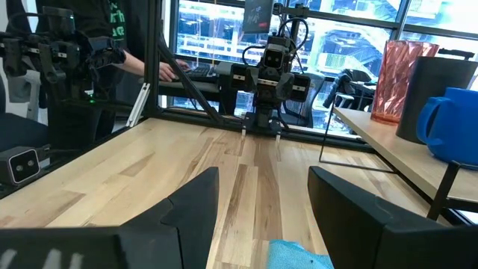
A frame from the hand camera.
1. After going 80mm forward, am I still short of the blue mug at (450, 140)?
Yes
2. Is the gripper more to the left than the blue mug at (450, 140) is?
Yes
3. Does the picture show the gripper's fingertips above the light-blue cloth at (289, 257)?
Yes
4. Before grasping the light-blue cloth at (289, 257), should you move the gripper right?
Yes
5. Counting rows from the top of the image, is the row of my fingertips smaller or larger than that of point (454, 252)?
Smaller
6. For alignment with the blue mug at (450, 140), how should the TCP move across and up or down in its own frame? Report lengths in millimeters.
247mm right and 55mm down
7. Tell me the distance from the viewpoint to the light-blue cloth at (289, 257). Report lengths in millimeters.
About 300mm
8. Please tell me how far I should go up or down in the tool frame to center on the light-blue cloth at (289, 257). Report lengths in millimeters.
193mm down
